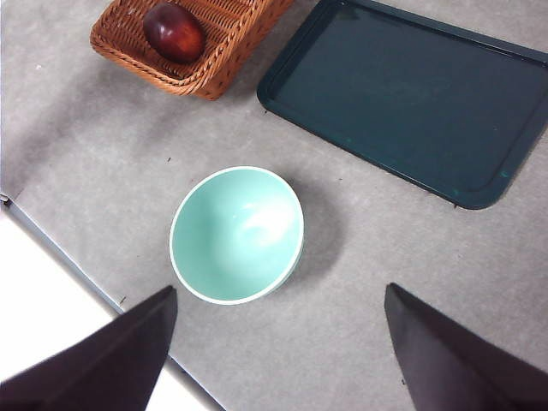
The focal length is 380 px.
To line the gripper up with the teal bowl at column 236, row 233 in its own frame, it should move 44 mm to the left and 92 mm down.
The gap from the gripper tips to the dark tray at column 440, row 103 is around 310 mm.
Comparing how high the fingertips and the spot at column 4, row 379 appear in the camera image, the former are higher.
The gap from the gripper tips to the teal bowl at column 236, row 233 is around 260 mm.
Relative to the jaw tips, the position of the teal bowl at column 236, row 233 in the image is higher.
